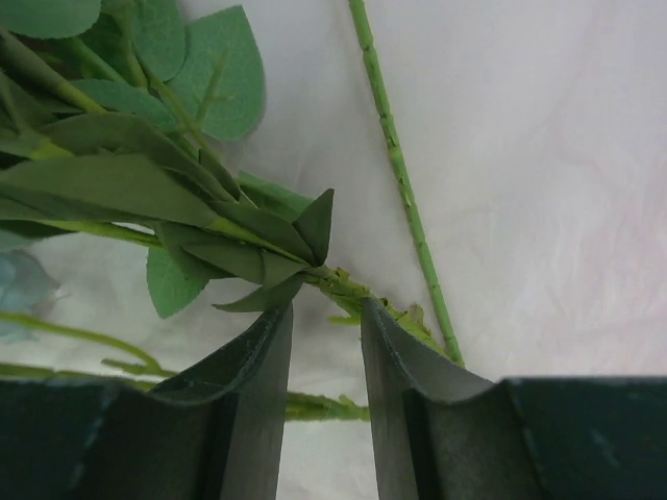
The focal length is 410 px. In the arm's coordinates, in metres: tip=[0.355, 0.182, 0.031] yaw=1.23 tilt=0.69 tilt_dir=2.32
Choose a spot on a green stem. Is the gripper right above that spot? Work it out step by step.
Green stem: pixel (24, 320)
Spot straight below the gripper: (315, 296)
Offset right in the picture ≈ -0.094 m
Offset up in the picture ≈ 0.008 m (measured parallel to the ground, though from here the point appears below the landing spot)
Picture right, in the arm's axes = (cos(yaw), sin(yaw)) = (cos(1.23), sin(1.23)) = (0.334, 0.942)
Picture up, in the arm's axes = (-sin(yaw), cos(yaw)) = (-0.942, 0.334)
Move = offset right × picture right + offset up × picture up = -0.094 × (0.334, 0.942) + 0.008 × (-0.942, 0.334) = (-0.039, -0.086) m
Goal = tip + move = (0.355, 0.182) + (-0.039, -0.086) = (0.316, 0.096) m
Distance to move = √((-0.039)² + (-0.086)²) = 0.094 m
Lined up (within 0.02 m)? 0.094 ≥ 0.02, so no
